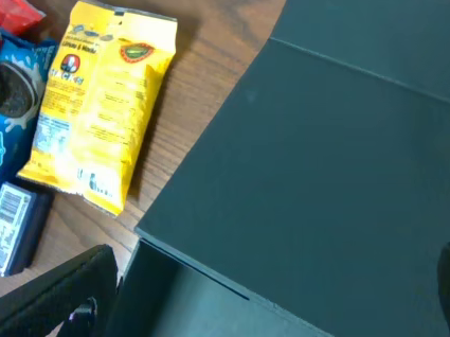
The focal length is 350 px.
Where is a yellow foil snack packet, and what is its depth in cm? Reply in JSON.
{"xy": [117, 50], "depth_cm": 28.9}
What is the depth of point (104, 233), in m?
0.303
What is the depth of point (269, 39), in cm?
28.3
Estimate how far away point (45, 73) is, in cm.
30.3
